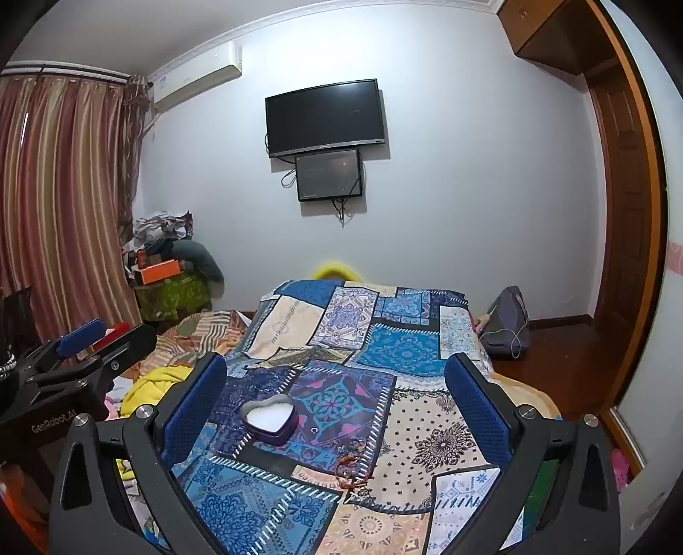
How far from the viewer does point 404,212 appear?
1500mm

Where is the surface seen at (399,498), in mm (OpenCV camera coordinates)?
(89, 289, 256)

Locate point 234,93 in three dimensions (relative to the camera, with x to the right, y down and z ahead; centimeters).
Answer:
(-70.5, -135.8, 144.4)

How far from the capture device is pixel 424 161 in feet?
4.520

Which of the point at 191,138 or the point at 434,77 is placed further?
the point at 191,138

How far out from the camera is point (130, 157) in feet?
5.080

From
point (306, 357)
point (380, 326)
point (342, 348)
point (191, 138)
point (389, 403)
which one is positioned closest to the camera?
point (389, 403)

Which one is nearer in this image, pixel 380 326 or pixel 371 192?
pixel 380 326

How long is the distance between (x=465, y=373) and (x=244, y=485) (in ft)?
1.156

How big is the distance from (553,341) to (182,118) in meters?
3.261

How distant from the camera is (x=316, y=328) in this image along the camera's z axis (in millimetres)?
847

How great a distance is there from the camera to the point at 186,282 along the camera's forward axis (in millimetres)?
1632

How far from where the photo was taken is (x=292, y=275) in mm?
1772

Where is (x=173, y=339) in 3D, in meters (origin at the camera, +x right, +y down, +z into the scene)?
(-0.789, 0.284, 1.113)

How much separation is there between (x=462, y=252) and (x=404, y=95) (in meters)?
1.038

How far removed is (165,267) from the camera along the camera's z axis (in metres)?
1.453

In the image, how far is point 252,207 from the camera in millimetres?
1680

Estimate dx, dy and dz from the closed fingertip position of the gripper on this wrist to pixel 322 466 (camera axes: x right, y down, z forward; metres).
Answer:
(-0.017, 0.238, 0.194)

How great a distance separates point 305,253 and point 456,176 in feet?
3.534

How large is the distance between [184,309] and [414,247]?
1.396 metres

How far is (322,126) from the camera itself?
53.76 inches

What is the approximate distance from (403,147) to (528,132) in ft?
2.952

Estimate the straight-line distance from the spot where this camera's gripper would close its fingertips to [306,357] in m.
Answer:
0.495

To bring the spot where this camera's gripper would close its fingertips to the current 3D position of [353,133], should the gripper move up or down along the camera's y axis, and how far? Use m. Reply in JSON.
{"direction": "up", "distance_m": 0.893}

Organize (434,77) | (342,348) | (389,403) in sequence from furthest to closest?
(434,77), (342,348), (389,403)

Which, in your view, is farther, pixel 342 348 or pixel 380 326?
pixel 380 326

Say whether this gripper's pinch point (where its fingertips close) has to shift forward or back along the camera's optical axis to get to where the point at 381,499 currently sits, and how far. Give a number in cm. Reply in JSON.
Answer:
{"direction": "forward", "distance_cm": 13.2}
